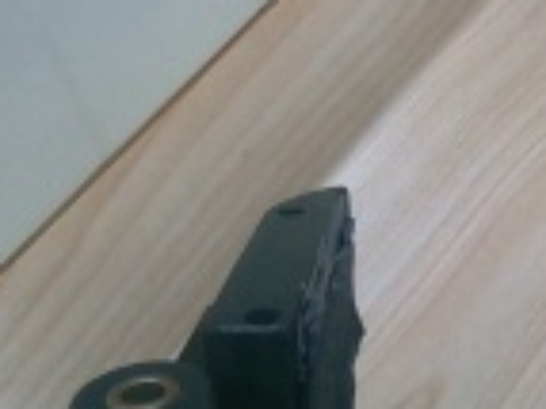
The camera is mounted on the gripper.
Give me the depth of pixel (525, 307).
0.18 m
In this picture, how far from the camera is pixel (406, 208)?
0.19 m
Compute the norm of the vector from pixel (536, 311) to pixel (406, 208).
0.04 m
